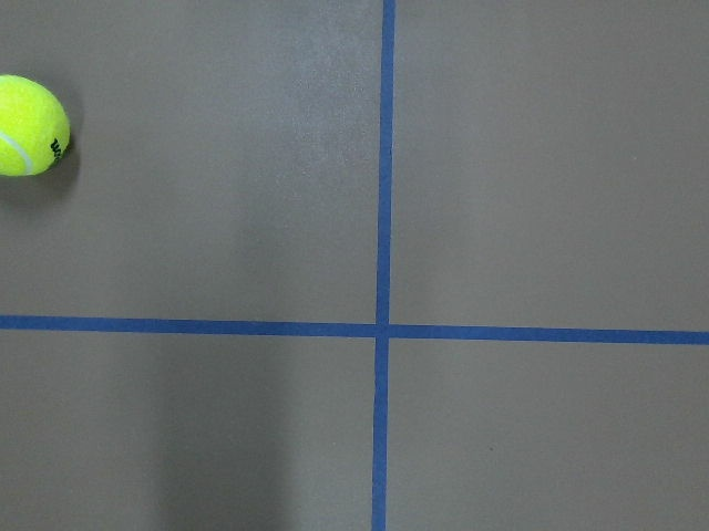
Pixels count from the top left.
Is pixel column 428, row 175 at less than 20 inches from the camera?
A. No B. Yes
B. Yes
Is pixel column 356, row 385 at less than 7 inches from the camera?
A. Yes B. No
B. No
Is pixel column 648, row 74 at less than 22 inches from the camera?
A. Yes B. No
A. Yes
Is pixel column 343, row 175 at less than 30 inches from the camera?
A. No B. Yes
B. Yes
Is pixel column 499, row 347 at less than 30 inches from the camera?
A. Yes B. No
A. Yes
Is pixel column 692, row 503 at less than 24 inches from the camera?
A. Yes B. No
A. Yes
